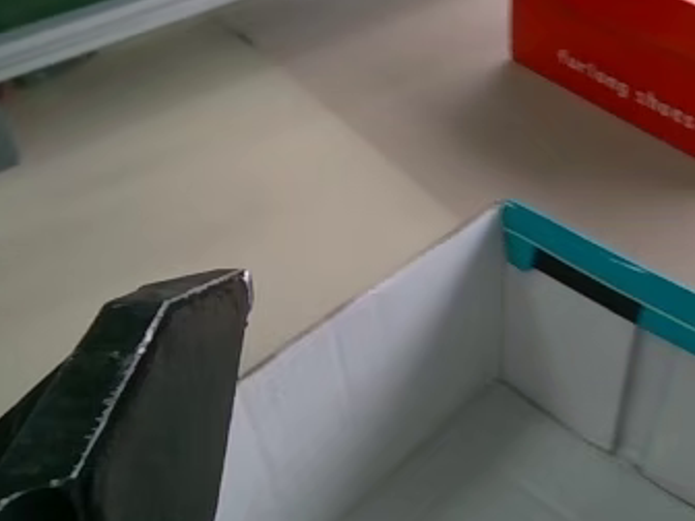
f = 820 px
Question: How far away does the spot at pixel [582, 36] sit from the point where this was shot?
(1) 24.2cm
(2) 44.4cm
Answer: (2) 44.4cm

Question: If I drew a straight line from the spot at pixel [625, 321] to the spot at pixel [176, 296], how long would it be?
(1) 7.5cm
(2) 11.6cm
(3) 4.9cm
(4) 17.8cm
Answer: (4) 17.8cm

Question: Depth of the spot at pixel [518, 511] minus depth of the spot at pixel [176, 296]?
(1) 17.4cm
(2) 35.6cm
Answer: (1) 17.4cm

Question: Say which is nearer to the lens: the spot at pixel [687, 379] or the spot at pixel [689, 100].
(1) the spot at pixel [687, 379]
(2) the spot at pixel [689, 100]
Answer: (1) the spot at pixel [687, 379]

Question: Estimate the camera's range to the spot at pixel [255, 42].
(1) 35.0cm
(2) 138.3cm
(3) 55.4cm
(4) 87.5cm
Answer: (3) 55.4cm

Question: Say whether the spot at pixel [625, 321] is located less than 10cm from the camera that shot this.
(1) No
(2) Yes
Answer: (1) No

